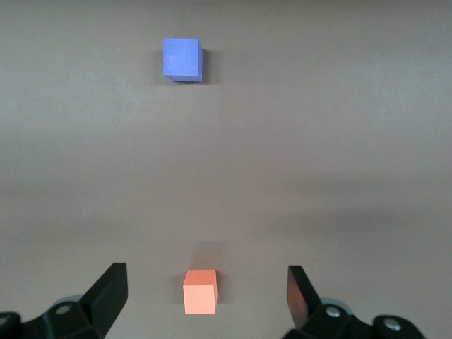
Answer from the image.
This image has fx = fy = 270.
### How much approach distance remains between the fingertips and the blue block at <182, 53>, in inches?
around 12.5in

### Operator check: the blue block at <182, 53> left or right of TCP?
left

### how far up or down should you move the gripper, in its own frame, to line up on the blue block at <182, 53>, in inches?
8.7in up

